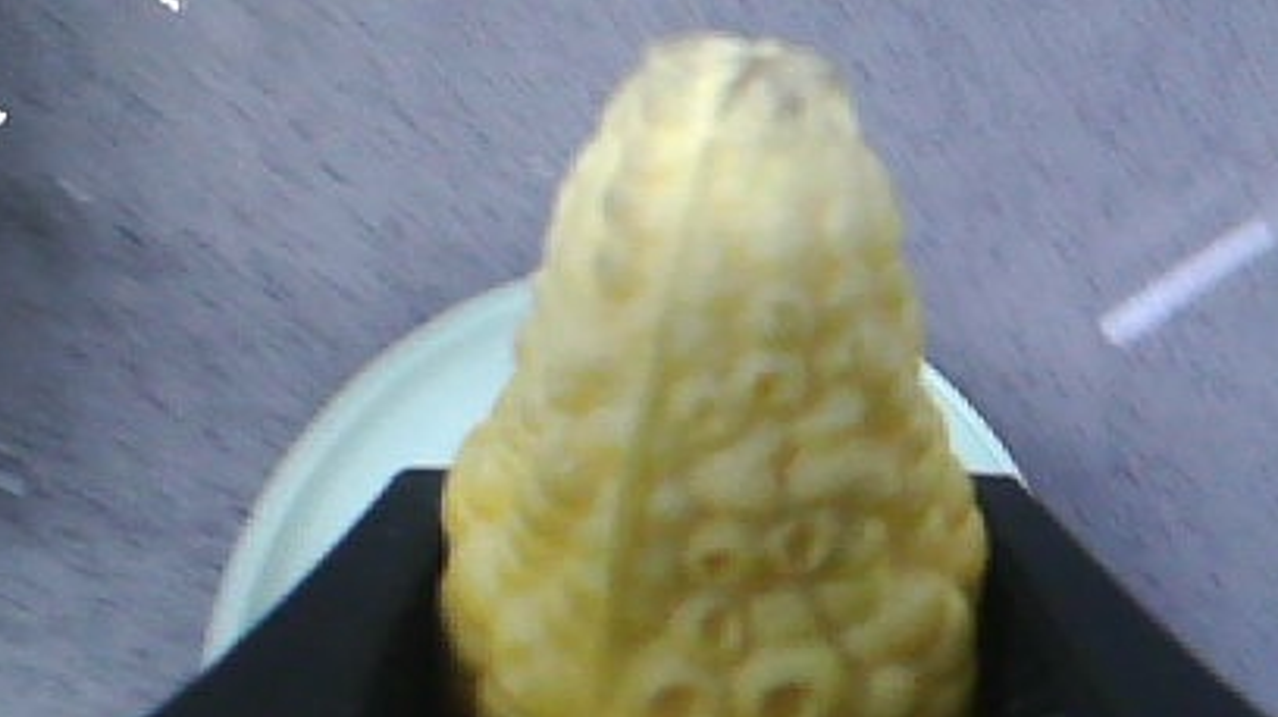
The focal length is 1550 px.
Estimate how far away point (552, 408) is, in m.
0.095
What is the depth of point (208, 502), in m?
0.361
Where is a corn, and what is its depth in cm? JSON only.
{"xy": [709, 521], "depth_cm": 9.1}
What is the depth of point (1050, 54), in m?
0.464
